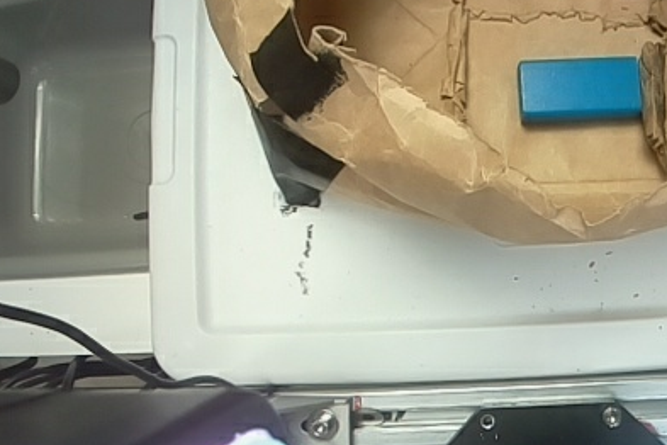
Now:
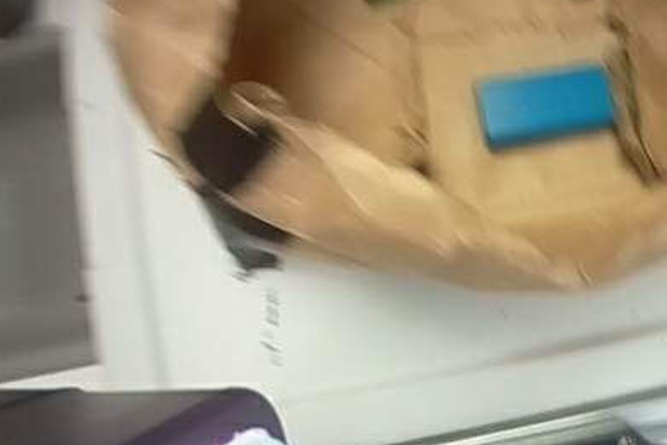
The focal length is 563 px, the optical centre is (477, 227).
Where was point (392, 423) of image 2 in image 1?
[399, 362]
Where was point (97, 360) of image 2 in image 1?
[147, 268]
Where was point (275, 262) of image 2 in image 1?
[317, 200]
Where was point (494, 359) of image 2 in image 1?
[501, 317]
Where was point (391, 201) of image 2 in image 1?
[428, 138]
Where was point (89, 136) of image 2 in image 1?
[163, 67]
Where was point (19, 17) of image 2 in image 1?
out of view
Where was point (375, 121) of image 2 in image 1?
[423, 86]
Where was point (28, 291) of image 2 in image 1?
[87, 199]
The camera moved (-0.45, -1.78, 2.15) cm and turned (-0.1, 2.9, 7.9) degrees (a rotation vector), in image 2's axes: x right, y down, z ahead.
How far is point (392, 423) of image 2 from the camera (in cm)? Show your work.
In image 1: (399, 362)
Lens distortion: small
Without the rotation = (399, 362) rotated by (0.1, -2.9, -7.9) degrees = (389, 373)
Disparity in y = 373 - 423 = -50 px
Pixels from centre = 373 - 227 = 146 px
Depth = (focal length * move down - pixels from centre * move ahead) / disparity = (563 * (-1.78) - 146 * 2.15) / (-50) = (-1002.14 - 313.9) / (-50) = -1316.04 / (-50) = 26.3 cm
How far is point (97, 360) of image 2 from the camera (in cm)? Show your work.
In image 1: (147, 268)
Lens distortion: too large to triangulate
Depth ~ 27.0 cm
